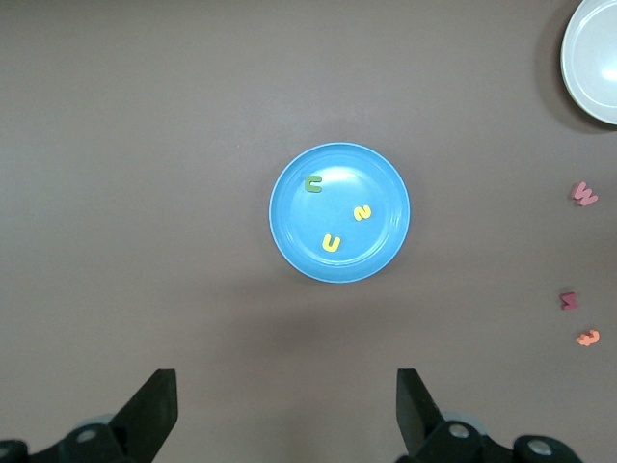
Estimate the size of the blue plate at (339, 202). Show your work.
True span ≈ 19.7 cm
Opposite edges: (269, 212), (410, 212)
Span in the image = 410 - 269 = 141 px
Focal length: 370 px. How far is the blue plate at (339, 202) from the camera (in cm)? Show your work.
Distance = focal length * true span / span in the image = 370 * 19.7 / 141 = 51.7 cm
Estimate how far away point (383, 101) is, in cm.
52.7
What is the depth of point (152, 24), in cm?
51.4
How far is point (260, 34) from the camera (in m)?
0.52
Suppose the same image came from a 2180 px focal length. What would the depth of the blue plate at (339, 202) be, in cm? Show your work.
Distance = focal length * true span / span in the image = 2180 * 19.7 / 141 = 304.6 cm
